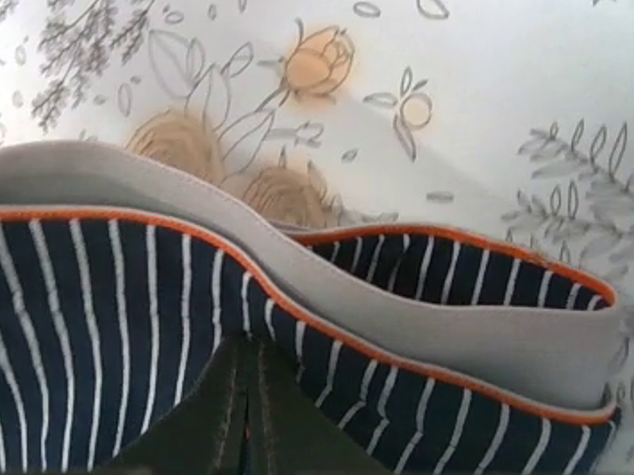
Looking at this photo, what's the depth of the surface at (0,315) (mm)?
127

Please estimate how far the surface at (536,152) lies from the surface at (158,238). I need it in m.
0.079

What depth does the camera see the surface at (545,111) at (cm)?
14.8

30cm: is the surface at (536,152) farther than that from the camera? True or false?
false

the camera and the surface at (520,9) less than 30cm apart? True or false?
true

